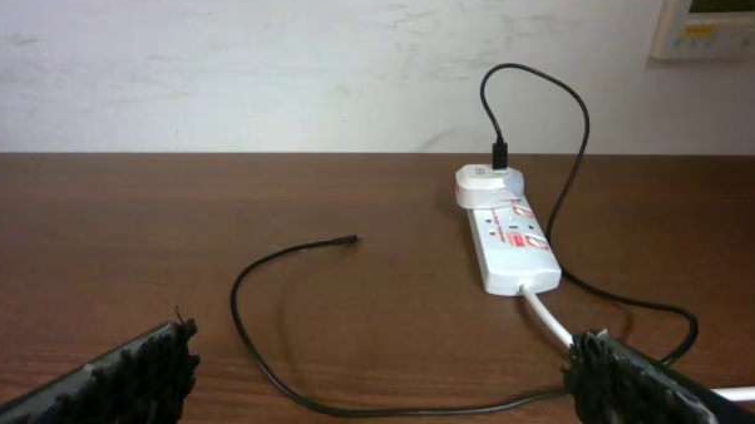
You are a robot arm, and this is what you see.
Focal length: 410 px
Where does the socket at (512, 243) sit laterally compared with the fingertips?
[1] left by 4.5 inches
[2] right by 4.5 inches
-> 2
How far is the charger at (238, 330) from where the fingertips are?
[1] 10.3 inches
[2] 21.2 inches
[3] 43.7 inches
[4] 5.0 inches
-> 1
Along the gripper's forward direction, how far do the fingertips have left to the socket at (512, 243)?
[1] 13.8 inches
[2] 9.8 inches
-> 2
